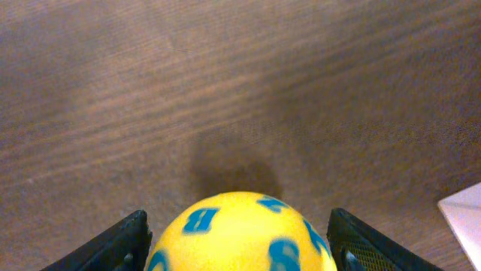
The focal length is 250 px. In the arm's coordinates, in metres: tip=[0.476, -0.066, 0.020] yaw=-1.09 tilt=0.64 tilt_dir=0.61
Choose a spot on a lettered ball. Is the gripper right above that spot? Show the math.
Lettered ball: pixel (239, 232)
Going straight down, the gripper lands at: (238, 222)
Gap right in the image ≈ 0.003 m
Gap up in the image ≈ 0.002 m
Image right, in the arm's axes = (cos(yaw), sin(yaw)) = (cos(-1.09), sin(-1.09)) = (0.462, -0.887)
Image up, in the arm's axes = (-sin(yaw), cos(yaw)) = (0.887, 0.462)
Move = gap right * image right + gap up * image up = 0.003 * (0.462, -0.887) + 0.002 * (0.887, 0.462) = (0.003, -0.002) m
Target = tip + move = (0.476, -0.066) + (0.003, -0.002) = (0.479, -0.068) m
Distance to move = sqrt(0.003^2 + (-0.002)^2) = 0.004 m
Lined up (within 0.02 m)? 0.004 < 0.02, so yes
